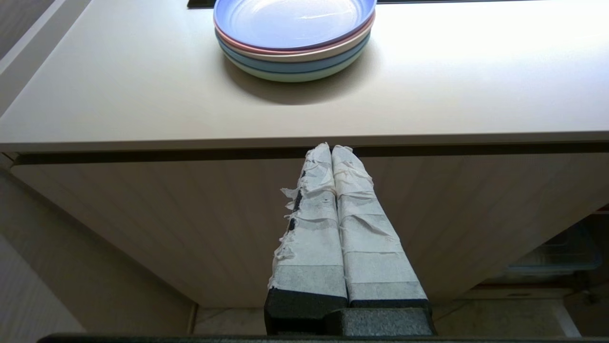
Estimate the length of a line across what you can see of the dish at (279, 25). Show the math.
Actual size ≈ 15.9 cm
Edges: (216, 25), (363, 25)
Size in pixels = 363 - 216 = 147 px
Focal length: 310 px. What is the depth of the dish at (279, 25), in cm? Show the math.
Distance from the camera = focal length × actual size / size in pixels = 310 × 15.9 / 147 = 33.5 cm
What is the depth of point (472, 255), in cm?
63.0
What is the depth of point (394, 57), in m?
0.37
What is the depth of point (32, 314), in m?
0.43
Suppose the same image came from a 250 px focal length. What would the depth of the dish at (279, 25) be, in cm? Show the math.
Distance from the camera = focal length × actual size / size in pixels = 250 × 15.9 / 147 = 27.0 cm
